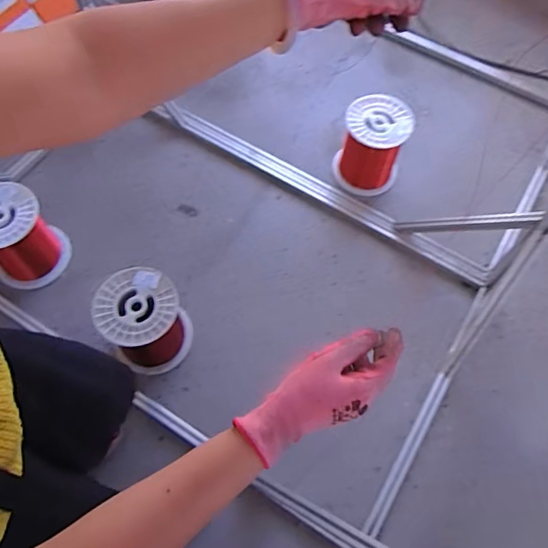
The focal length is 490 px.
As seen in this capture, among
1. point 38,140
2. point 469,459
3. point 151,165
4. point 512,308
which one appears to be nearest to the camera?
point 38,140

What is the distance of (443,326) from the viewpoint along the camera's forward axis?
1.341m

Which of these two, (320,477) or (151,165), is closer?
(320,477)

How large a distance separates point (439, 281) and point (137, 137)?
3.483ft

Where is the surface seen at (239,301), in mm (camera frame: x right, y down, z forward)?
(-100, 79, 1410)

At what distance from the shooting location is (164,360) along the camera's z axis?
4.313 ft

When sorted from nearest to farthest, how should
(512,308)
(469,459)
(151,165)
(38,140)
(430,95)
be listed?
(38,140) → (469,459) → (512,308) → (151,165) → (430,95)

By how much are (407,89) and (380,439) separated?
3.980 feet

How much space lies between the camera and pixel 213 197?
5.060 ft

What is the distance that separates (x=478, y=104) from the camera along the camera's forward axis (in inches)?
68.15

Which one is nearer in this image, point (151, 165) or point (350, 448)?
point (350, 448)

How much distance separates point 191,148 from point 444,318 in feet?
3.120

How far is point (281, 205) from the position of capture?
1538 millimetres

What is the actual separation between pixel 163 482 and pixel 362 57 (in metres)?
1.772

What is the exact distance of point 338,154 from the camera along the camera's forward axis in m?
1.619

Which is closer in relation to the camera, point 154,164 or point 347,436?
point 347,436

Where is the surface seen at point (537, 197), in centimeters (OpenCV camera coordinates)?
(84.7, -24.6, 158.6)

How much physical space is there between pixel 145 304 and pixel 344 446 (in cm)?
63.5

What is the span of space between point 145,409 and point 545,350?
1059 mm

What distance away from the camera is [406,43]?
5.972ft

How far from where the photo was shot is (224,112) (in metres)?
1.679

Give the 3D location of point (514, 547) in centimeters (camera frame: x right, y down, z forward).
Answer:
(51.2, 58.2, 105.1)

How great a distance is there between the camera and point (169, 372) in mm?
1304
